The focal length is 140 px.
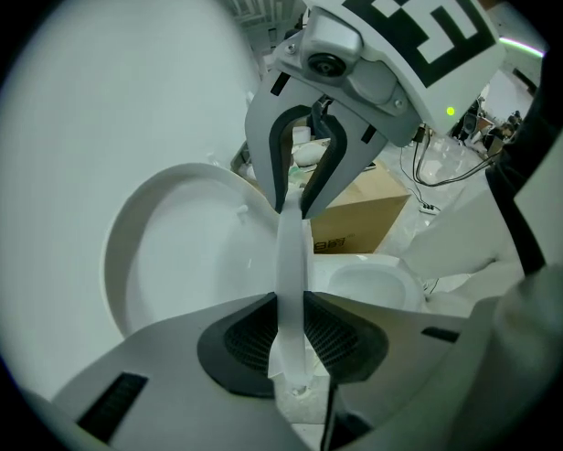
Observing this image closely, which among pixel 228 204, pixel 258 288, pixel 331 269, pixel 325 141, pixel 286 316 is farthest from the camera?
pixel 325 141

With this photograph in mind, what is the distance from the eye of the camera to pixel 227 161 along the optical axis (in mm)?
682

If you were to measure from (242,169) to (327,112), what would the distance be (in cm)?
66.5

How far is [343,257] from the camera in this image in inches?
21.21

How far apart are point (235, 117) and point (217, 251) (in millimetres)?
1052

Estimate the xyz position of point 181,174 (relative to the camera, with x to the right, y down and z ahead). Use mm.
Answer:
(-138, -70, 161)

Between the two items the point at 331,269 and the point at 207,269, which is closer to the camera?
the point at 207,269

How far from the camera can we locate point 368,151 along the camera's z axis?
0.080 meters

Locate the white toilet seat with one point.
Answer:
(290, 266)

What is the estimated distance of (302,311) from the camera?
0.095 m

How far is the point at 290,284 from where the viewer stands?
10.4cm

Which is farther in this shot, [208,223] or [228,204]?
[228,204]

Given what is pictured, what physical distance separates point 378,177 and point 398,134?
0.541 m

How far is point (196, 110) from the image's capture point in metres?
0.478

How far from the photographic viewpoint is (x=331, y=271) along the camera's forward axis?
522 millimetres

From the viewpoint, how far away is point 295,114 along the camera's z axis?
75mm

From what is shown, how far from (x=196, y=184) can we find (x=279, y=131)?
0.169 m

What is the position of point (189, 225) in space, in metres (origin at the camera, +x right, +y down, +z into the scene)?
(-0.132, 0.000, 0.179)
